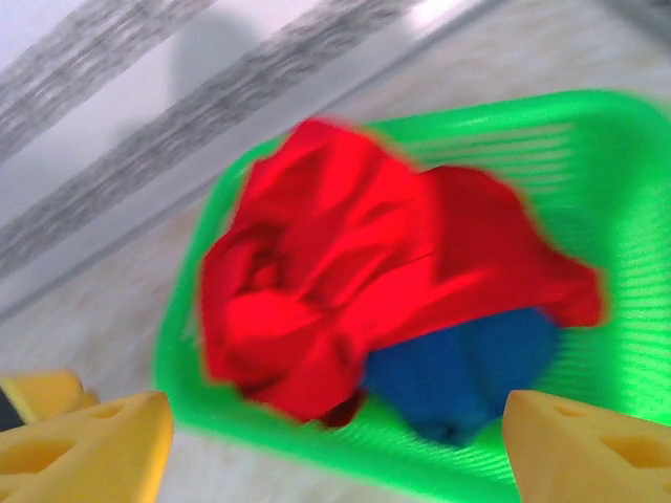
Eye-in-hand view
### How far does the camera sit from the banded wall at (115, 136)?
Its depth is about 20.6 in.

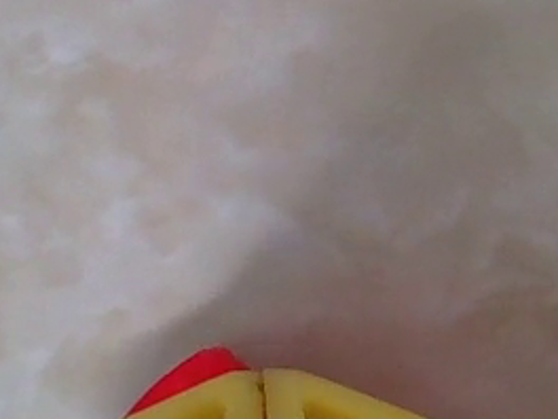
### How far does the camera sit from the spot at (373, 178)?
Its depth is about 5.7 in.

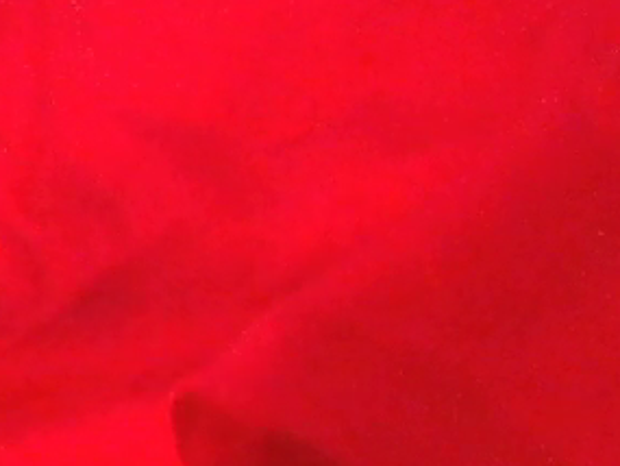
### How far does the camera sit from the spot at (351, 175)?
Its depth is about 11.0 in.

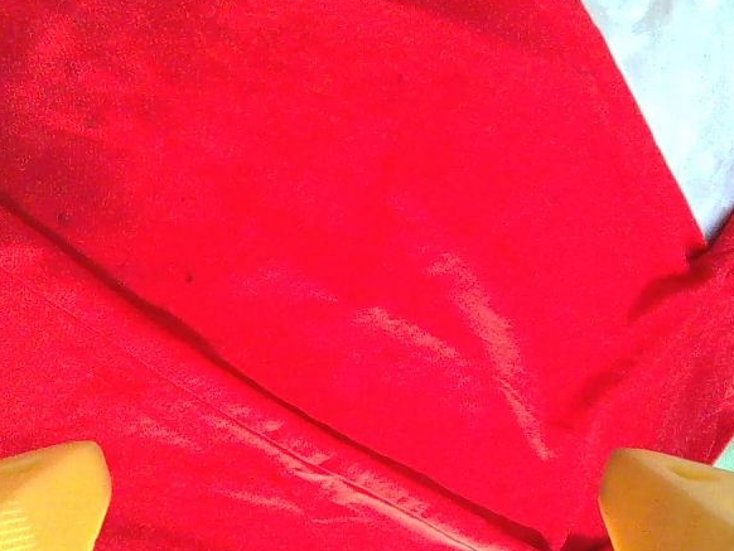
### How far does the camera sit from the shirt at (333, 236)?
Its depth is about 7.0 in.

